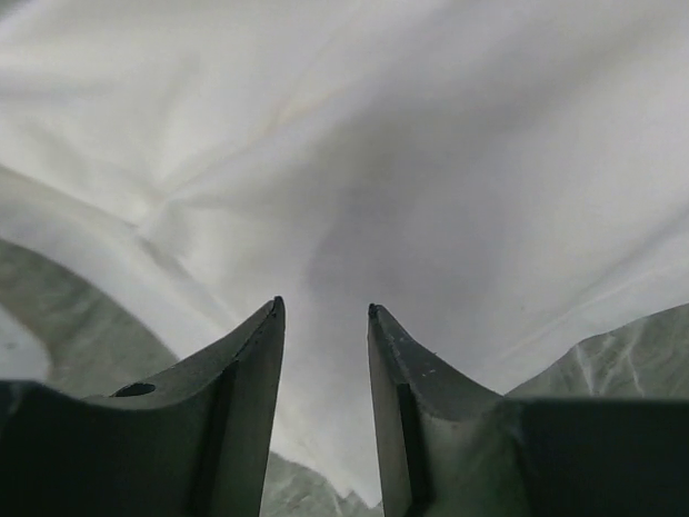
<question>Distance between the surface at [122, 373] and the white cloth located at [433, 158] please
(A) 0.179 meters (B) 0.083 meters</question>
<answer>(A)</answer>
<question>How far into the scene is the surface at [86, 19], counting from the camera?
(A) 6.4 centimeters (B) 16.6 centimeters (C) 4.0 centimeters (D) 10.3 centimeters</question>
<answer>(B)</answer>
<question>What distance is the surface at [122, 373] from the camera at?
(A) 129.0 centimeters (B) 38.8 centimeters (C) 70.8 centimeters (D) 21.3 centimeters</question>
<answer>(D)</answer>
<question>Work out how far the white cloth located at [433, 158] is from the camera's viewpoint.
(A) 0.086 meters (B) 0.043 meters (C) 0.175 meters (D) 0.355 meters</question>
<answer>(C)</answer>
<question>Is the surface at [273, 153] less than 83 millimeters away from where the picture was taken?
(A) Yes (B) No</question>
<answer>(B)</answer>
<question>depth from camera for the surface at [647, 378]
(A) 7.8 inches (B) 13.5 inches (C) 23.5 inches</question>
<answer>(A)</answer>
